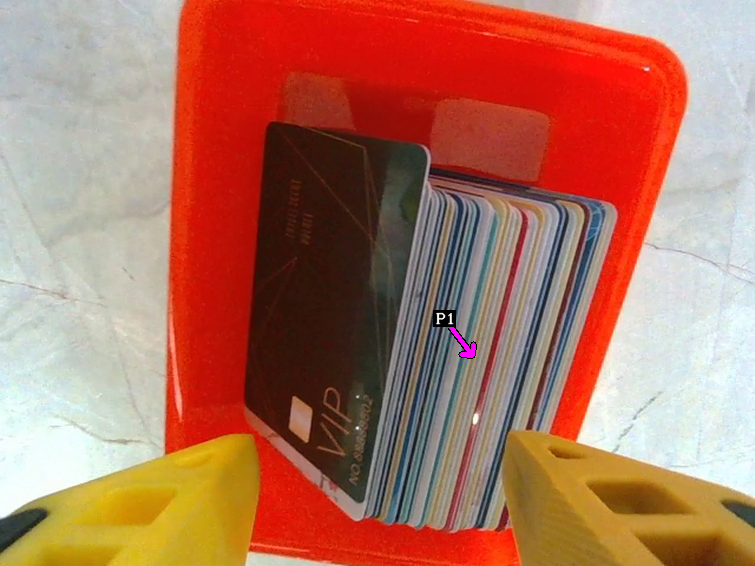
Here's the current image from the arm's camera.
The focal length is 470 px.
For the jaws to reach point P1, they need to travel 21 millimeters right, 12 millimeters up and 19 millimeters forward.
